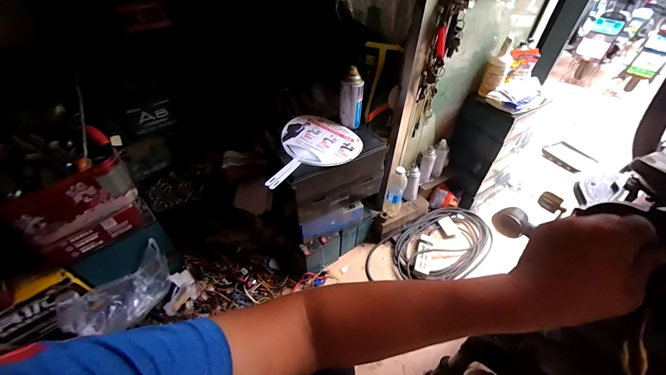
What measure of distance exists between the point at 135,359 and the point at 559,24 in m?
1.76

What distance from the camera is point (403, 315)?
29.4 centimetres

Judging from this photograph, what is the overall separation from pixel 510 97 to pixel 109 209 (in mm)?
1235

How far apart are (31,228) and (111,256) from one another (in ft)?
0.84

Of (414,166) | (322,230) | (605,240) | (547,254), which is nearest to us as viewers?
(605,240)

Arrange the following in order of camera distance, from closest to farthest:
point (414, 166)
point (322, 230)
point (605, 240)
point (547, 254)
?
point (605, 240) < point (547, 254) < point (322, 230) < point (414, 166)

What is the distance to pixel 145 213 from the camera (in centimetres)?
83.2

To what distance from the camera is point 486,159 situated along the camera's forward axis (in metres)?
1.17

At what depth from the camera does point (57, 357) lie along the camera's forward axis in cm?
17.4

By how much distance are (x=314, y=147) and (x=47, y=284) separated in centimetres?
77.4

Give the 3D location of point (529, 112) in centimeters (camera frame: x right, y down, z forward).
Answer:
(71.2, -27.1, 102.5)

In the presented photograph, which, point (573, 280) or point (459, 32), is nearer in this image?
point (573, 280)

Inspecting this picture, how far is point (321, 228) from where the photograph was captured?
0.95 metres

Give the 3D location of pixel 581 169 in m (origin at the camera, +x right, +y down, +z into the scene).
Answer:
(1.391, -0.103, 1.585)

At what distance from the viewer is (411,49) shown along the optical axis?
2.500ft

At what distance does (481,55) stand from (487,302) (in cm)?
102.3

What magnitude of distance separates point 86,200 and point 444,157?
115.5 cm

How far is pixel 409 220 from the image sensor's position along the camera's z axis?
46.44 inches

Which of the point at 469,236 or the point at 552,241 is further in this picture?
the point at 469,236

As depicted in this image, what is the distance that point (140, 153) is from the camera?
101.7cm

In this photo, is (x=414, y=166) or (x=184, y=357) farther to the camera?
(x=414, y=166)

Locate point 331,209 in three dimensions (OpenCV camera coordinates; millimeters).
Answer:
(-6, 70, 900)

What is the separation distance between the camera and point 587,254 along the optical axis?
24.6cm
